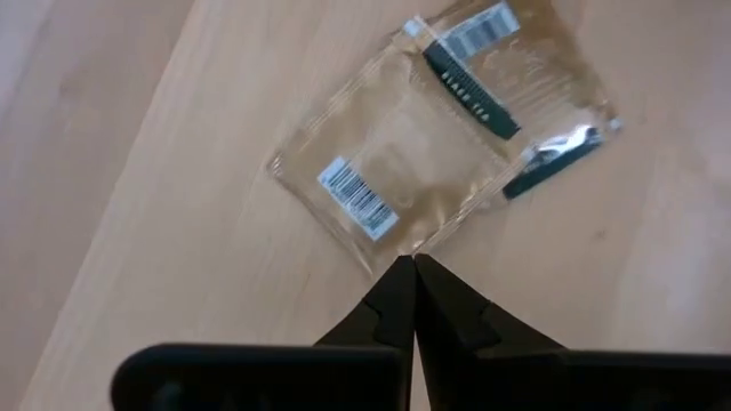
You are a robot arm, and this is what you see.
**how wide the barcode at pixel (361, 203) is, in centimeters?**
approx. 1.2 centimeters

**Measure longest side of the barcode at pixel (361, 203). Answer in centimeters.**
approx. 3.3 centimeters

